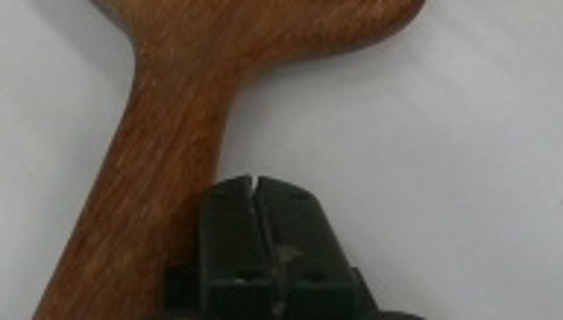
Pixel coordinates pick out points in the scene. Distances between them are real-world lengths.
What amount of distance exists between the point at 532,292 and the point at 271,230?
6.5cm

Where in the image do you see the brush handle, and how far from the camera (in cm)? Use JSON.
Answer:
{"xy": [142, 212], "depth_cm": 8.6}

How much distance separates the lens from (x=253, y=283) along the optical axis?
0.07 meters

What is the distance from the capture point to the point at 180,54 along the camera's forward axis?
9.4 centimetres

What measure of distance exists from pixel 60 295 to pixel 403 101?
8.0 centimetres

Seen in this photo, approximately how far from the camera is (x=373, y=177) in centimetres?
12.5

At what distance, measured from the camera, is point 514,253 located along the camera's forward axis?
0.417ft

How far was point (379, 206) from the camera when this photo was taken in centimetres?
12.3

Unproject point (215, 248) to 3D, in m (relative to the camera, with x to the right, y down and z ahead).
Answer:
(-0.008, 0.011, 0.078)

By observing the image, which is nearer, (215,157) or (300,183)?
(215,157)

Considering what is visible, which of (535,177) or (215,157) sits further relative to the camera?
(535,177)

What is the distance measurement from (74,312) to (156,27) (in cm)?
4.3

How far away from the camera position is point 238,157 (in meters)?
0.12

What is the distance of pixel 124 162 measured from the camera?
3.44 inches

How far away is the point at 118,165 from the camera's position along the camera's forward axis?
0.09 meters

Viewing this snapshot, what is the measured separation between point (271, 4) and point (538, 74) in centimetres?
7.2

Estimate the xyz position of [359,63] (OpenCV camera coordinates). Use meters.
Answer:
(0.015, -0.019, 0.134)

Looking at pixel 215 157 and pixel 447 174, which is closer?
pixel 215 157
